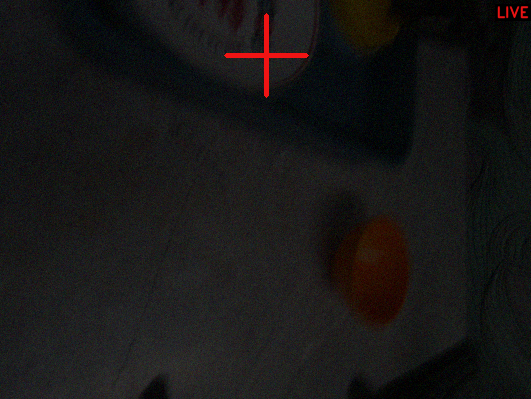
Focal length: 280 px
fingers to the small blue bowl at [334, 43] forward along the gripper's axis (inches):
11.0
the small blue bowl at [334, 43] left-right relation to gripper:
right
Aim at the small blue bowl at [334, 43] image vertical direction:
up
